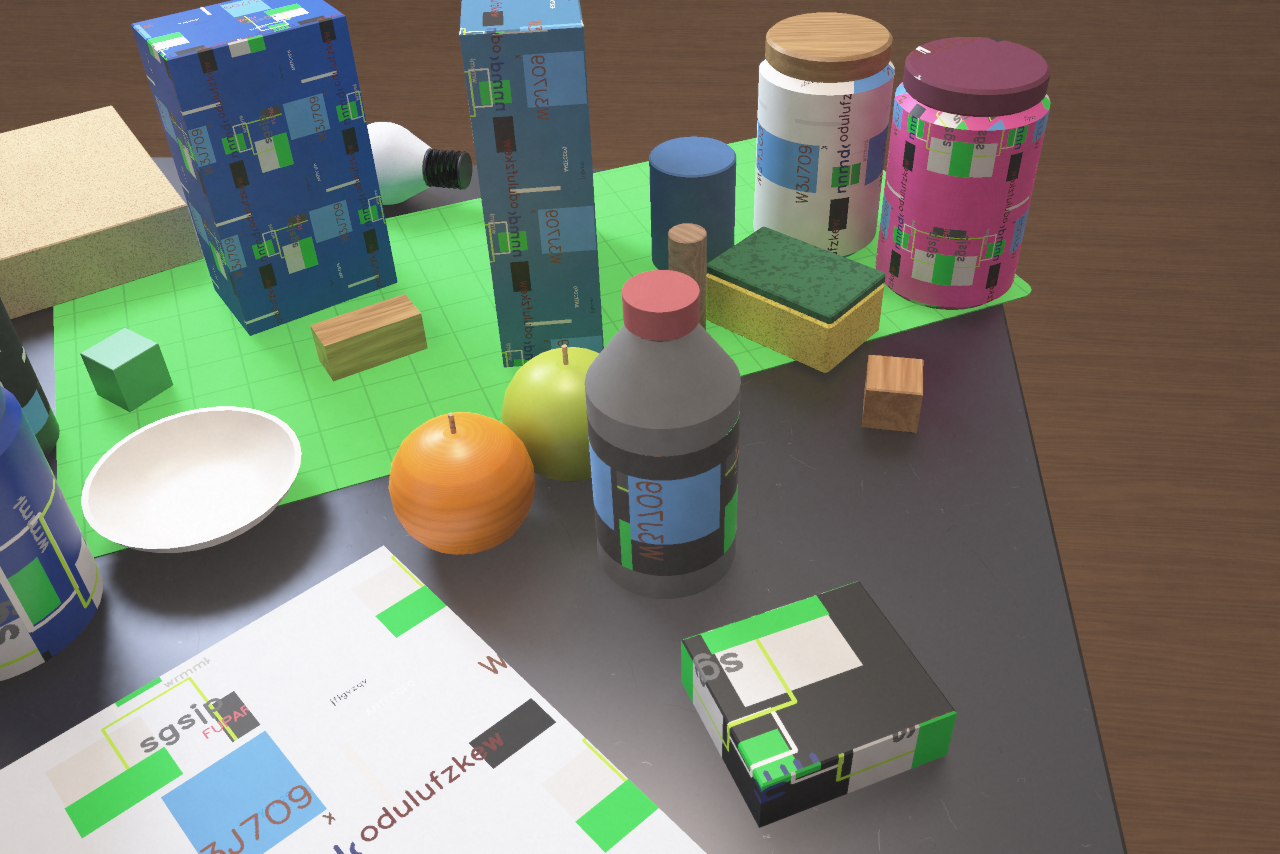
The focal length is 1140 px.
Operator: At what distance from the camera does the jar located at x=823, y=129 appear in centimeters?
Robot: 65.5 cm
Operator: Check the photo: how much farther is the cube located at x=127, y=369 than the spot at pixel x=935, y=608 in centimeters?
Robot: 11.2 cm
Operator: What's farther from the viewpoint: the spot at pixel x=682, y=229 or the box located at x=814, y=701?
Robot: the spot at pixel x=682, y=229
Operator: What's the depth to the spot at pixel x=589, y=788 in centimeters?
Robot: 43.5 cm
